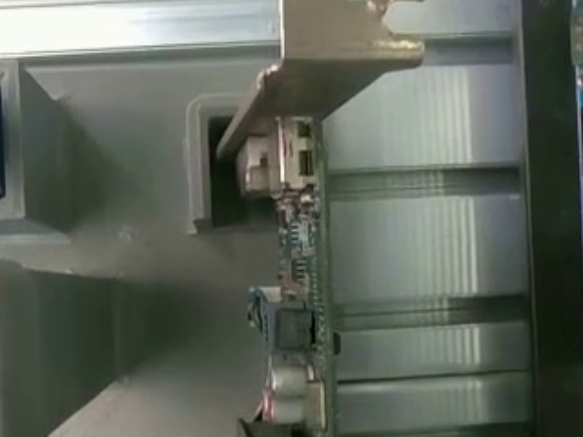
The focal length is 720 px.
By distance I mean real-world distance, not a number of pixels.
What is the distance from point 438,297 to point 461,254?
0.01m

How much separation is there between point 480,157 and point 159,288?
0.10 metres

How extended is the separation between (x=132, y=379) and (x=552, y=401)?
12.3 cm

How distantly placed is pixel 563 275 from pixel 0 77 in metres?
0.16

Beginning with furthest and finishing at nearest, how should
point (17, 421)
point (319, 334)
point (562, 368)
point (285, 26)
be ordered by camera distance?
point (562, 368) → point (319, 334) → point (285, 26) → point (17, 421)

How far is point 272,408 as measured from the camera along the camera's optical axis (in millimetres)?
146

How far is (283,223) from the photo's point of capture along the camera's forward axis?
0.519 feet

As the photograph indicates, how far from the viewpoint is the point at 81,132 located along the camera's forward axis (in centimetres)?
21.4

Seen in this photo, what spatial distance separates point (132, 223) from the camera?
21.2cm

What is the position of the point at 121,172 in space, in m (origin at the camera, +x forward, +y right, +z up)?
(0.214, -0.050, 0.014)

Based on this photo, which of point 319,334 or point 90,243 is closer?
point 319,334

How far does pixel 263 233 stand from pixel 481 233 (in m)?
0.07

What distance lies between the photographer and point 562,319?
20.6 centimetres

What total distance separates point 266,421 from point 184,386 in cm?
6.1

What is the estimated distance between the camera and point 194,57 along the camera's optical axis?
0.22m

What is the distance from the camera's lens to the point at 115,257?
0.21 meters

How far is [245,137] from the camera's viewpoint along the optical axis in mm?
154

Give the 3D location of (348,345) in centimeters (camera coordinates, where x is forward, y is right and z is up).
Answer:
(21.9, 1.8, -3.9)

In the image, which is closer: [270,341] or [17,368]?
[17,368]

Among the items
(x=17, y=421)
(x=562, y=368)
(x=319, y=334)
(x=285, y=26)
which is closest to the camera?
(x=17, y=421)

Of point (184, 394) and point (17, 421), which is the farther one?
point (184, 394)

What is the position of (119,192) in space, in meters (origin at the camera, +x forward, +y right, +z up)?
(0.213, -0.051, 0.008)

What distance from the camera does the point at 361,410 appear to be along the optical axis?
0.22 meters
